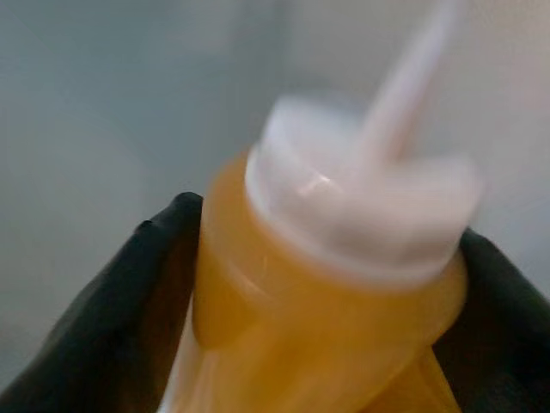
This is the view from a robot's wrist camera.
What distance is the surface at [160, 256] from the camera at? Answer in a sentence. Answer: It's 6.6 centimeters away.
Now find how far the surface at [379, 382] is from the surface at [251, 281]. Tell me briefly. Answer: Around 3.3 centimeters, point to point.
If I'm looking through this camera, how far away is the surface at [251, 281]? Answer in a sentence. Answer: It's 6.9 centimeters away.
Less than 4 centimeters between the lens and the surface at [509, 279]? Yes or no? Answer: No
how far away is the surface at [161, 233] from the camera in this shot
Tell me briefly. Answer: 7.0 centimeters or so.
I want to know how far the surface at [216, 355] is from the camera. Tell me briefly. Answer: Estimated at 7.3 centimeters.
